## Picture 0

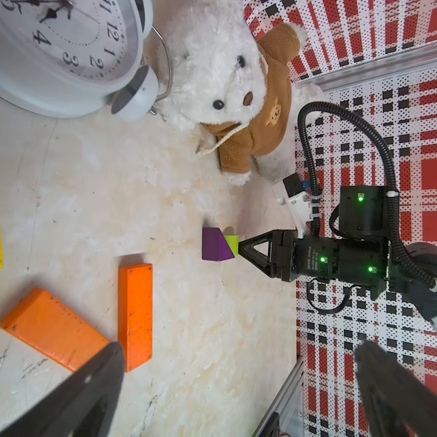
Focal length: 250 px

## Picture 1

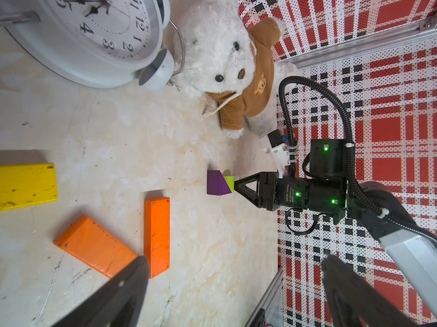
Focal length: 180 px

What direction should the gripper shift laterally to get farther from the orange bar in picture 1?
Right.
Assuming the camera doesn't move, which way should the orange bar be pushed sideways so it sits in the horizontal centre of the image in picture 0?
Right.
